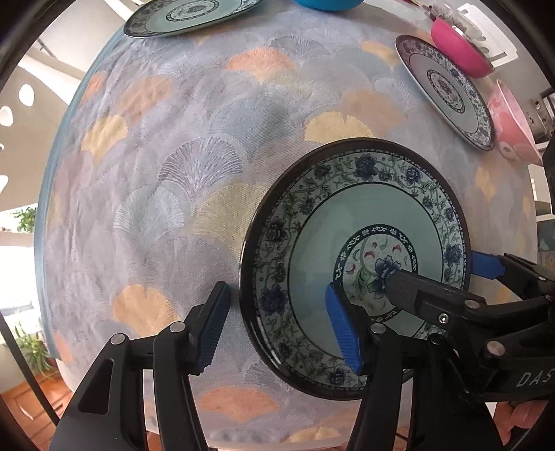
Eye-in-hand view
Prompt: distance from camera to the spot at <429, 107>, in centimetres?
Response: roughly 15.2 cm

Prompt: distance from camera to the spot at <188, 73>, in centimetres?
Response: roughly 15.7 cm

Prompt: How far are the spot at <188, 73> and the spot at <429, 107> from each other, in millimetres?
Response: roughly 250 mm

